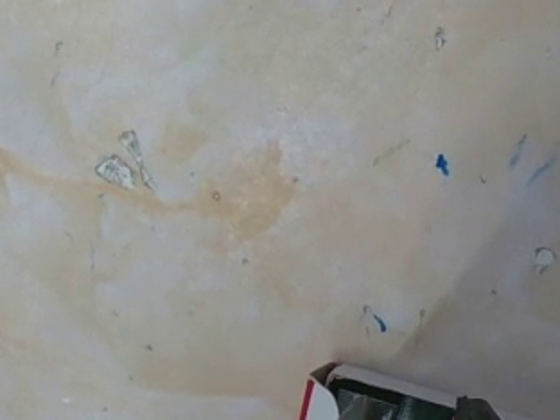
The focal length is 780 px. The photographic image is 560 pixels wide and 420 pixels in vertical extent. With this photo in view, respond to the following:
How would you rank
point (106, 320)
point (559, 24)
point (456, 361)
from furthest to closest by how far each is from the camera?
point (106, 320)
point (456, 361)
point (559, 24)

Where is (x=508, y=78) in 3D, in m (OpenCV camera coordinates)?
(0.040, -0.023, 0.134)

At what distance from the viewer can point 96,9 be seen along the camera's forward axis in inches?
6.08

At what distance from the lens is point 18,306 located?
0.583 feet

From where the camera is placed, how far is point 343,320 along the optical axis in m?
0.155

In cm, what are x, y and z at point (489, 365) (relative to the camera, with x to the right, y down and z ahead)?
(4.1, 3.1, 14.8)

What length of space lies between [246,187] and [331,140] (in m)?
0.019

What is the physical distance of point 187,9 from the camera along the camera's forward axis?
14.9 centimetres

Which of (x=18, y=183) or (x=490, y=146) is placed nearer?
(x=490, y=146)

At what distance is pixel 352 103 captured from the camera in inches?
5.66

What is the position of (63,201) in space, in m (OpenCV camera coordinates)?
(-0.042, -0.001, 0.167)

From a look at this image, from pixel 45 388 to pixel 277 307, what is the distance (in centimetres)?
5.9

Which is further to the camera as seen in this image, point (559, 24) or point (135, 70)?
point (135, 70)

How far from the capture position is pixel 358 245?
0.493 feet

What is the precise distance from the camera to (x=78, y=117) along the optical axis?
0.161m

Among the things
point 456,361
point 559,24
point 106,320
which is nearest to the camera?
point 559,24

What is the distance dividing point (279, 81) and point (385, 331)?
52 millimetres

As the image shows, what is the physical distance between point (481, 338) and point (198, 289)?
0.058 metres

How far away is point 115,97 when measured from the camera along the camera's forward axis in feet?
0.518

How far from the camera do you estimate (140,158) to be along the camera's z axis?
160 mm

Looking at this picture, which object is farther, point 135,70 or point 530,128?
point 135,70

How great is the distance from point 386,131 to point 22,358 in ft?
0.316

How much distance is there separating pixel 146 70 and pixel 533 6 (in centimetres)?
7.1
